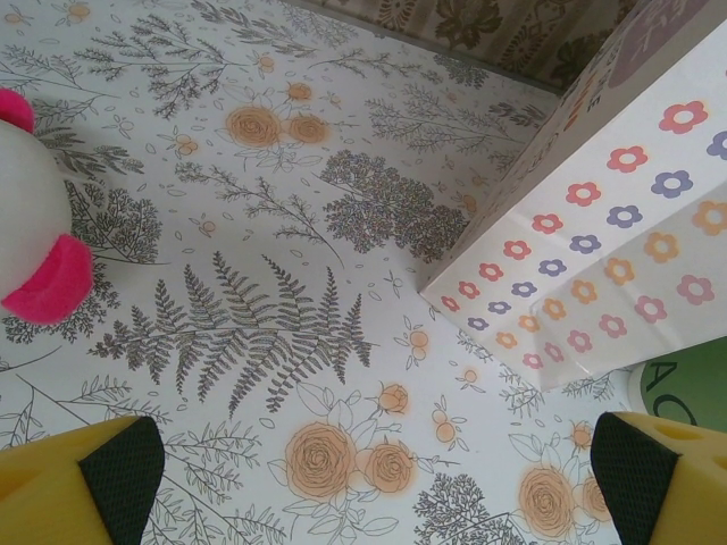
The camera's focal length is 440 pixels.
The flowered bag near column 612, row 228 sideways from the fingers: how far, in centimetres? 11.3 right
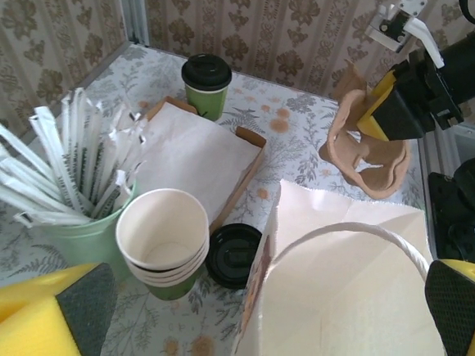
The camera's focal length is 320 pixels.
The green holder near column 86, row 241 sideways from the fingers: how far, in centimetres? 18.4 left
